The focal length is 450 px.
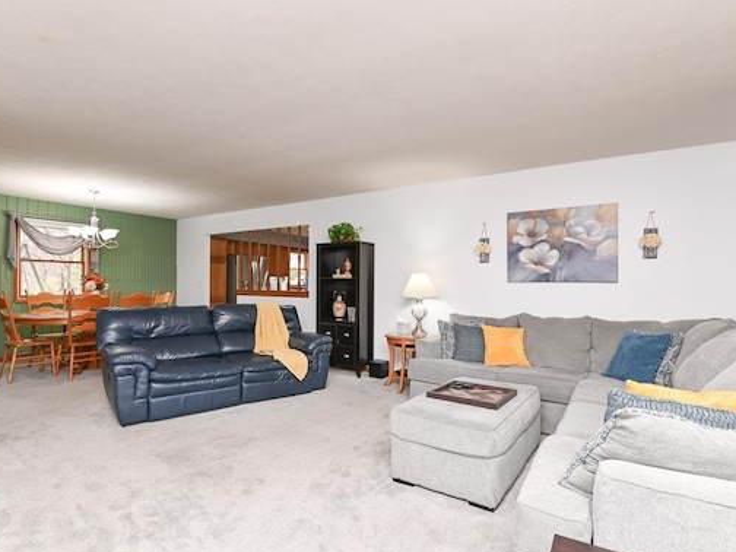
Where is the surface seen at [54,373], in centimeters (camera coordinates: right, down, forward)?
(-373, 116, 514)

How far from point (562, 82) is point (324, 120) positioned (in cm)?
161

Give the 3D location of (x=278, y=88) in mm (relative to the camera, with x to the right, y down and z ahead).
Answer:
(-567, -1172, 2798)

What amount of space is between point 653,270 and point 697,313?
49 cm

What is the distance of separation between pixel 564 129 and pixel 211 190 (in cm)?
419

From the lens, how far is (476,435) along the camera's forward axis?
234 cm

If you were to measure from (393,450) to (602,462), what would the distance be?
1402mm

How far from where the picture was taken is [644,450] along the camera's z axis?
1336 millimetres

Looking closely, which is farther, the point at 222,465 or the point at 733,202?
the point at 733,202

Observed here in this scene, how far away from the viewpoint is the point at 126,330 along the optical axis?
4.22 m

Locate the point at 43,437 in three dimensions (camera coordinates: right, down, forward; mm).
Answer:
(-2395, 1189, 3172)

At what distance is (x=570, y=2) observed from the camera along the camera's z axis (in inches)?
78.2

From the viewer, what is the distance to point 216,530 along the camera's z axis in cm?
201

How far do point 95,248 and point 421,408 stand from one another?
20.9 feet

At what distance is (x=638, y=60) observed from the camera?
2.50m

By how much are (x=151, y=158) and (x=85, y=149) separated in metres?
0.55

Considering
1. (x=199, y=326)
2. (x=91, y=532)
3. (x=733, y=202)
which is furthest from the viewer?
(x=199, y=326)

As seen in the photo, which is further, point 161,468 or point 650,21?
point 161,468

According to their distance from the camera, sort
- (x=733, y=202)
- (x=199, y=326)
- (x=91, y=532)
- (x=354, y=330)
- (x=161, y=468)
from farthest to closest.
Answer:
(x=354, y=330)
(x=199, y=326)
(x=733, y=202)
(x=161, y=468)
(x=91, y=532)

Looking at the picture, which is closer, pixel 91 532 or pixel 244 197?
pixel 91 532

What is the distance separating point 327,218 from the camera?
6.31m

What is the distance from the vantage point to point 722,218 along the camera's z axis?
3.91m

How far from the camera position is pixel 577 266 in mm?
4483
